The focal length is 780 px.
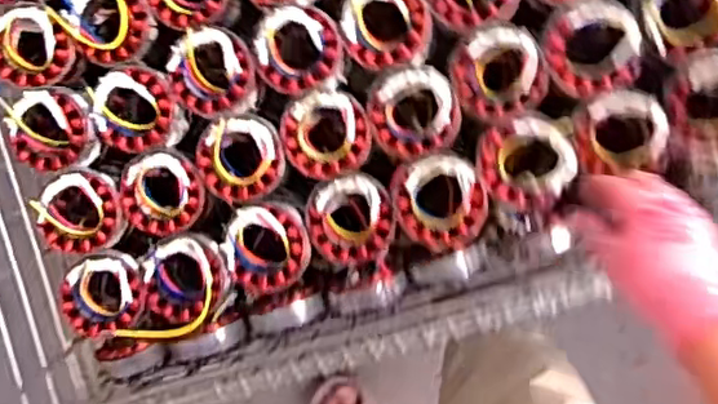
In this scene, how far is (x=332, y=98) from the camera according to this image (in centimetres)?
75.6

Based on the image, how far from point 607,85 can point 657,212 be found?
0.229 meters

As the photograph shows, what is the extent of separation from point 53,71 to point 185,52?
14.3 cm

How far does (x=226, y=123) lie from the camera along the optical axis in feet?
2.489

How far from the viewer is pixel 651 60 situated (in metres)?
0.762

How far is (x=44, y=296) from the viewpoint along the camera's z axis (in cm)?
76.5

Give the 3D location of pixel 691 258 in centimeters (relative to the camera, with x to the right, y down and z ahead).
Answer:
(22.0, 3.6, 55.6)

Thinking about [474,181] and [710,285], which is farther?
[474,181]

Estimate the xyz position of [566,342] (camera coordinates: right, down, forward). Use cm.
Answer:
(33.4, 22.7, 135.1)

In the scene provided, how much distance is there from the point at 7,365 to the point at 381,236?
368 mm

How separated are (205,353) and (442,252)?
268 millimetres

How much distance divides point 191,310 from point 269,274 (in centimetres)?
9.0

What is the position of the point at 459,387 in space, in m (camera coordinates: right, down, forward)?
(0.104, 0.198, 0.875)

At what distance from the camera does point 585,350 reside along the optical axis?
1339 mm

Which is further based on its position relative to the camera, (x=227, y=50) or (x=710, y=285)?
(x=227, y=50)

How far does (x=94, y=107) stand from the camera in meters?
0.760

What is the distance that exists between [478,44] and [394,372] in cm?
64.9

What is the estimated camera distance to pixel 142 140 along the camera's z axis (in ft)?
2.560

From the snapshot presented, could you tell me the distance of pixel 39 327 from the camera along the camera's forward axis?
0.745m

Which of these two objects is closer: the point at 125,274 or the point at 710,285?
the point at 710,285

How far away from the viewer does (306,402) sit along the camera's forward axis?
1229 millimetres
